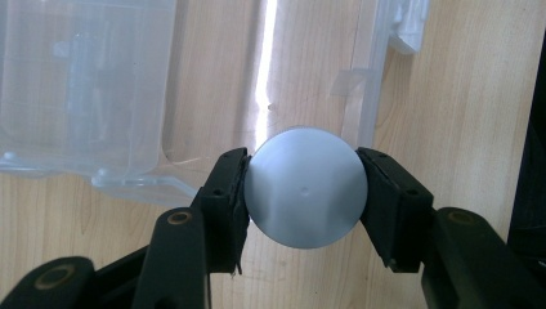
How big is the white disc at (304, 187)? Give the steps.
Real size ~ 3.8 cm
Edges: (245, 187), (366, 187)
Apparent size = 366 - 245 = 121 px
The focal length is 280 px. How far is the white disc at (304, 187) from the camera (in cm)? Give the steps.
Distance = focal length * real size / apparent size = 280 * 3.8 / 121 = 8.8 cm
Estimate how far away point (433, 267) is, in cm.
6.9
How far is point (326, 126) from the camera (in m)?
0.260
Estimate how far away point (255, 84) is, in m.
0.265
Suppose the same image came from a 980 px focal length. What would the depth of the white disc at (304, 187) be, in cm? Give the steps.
Distance = focal length * real size / apparent size = 980 * 3.8 / 121 = 30.8 cm
